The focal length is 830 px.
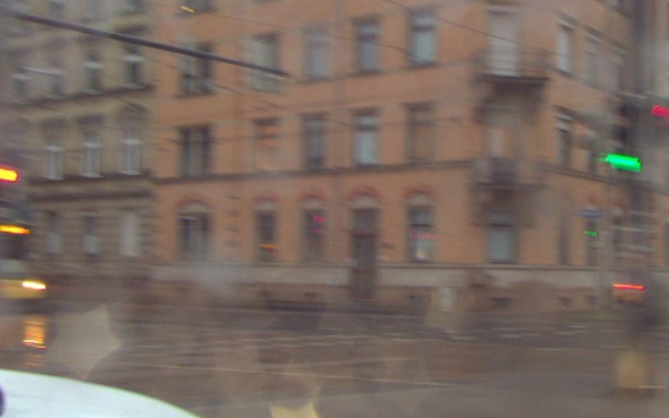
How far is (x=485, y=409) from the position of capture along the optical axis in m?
7.74

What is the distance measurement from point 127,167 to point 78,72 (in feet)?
19.0

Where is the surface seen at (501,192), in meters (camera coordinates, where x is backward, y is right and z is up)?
(-29.49, 5.95, 0.57)

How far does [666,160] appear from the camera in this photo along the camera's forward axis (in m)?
39.0

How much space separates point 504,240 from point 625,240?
2113cm

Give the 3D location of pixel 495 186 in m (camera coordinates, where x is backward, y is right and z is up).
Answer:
(-29.48, 5.73, 0.75)

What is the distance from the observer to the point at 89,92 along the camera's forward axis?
4017cm

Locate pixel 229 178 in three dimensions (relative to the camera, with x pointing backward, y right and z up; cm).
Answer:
(-3510, -434, 120)

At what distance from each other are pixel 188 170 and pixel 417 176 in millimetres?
10956

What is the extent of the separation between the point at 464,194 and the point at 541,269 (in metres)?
3.99

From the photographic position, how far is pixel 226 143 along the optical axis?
1387 inches

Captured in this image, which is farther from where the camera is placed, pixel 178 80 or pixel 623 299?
pixel 178 80

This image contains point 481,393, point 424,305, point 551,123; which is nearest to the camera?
point 481,393

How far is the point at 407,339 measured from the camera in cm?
3015

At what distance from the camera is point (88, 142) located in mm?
40433

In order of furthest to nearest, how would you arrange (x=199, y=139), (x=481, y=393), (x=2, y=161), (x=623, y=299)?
(x=199, y=139) → (x=2, y=161) → (x=623, y=299) → (x=481, y=393)

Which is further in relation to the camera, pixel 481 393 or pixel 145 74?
pixel 145 74

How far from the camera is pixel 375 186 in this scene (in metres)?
31.4

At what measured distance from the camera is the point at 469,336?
2910 cm

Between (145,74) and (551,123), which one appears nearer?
(551,123)

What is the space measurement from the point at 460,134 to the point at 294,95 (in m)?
7.50

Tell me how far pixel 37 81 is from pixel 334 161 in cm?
1819

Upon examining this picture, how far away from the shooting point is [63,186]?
4085 cm
